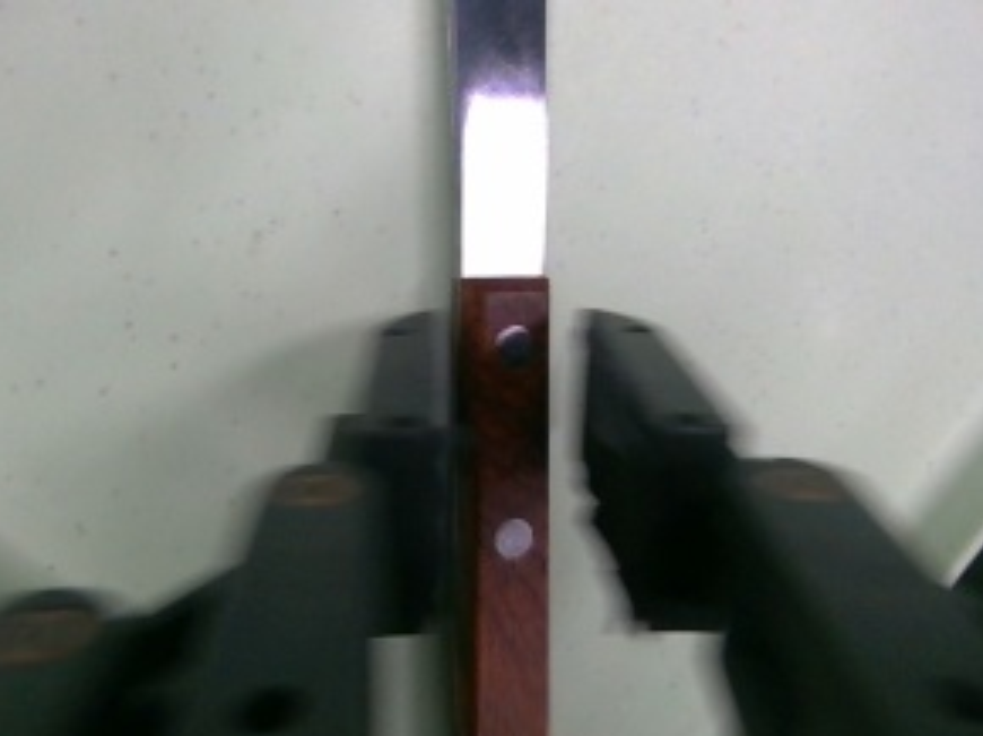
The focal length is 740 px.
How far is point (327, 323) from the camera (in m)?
0.101
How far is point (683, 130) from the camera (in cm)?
11.5
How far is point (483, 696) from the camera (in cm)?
10.0
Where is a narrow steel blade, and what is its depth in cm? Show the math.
Position in the image: (493, 66)
Edge pixels: (455, 140), (546, 137)
Size in the image = √((546 - 455)² + (140 - 137)²) = 91 px
Real size ≈ 1.2 cm
Distance = focal length × real size / size in the image = 740 × 1.2 / 91 = 9.8 cm
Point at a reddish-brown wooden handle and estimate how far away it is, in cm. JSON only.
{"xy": [503, 306], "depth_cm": 9.4}
